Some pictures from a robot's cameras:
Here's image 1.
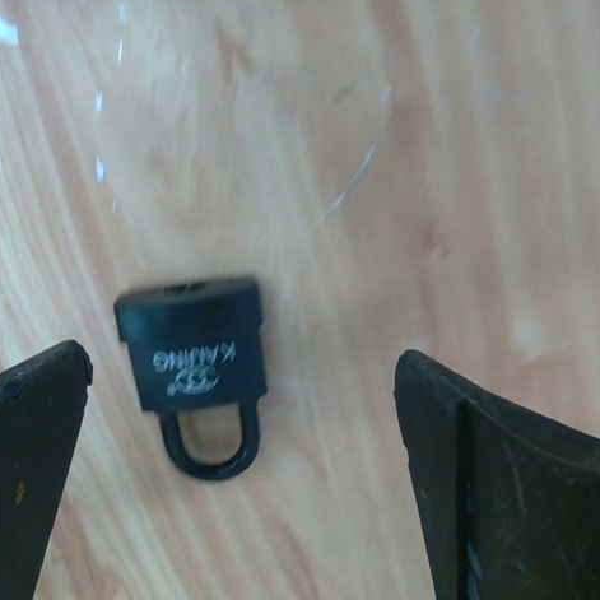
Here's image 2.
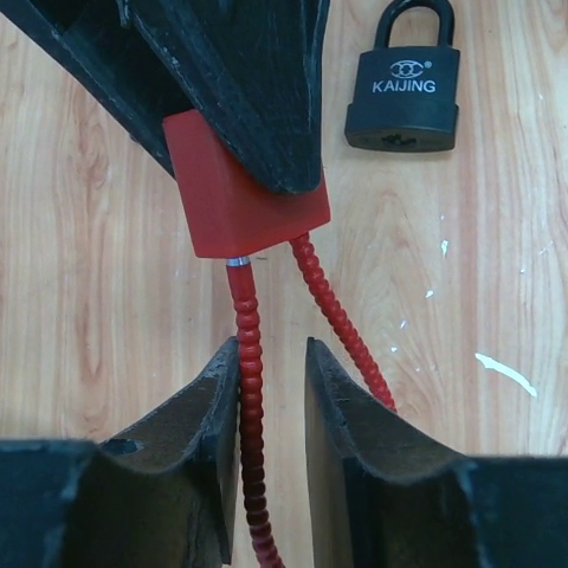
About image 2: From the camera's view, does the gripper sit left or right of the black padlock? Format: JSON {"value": "left"}
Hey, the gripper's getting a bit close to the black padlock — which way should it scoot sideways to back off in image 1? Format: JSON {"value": "right"}
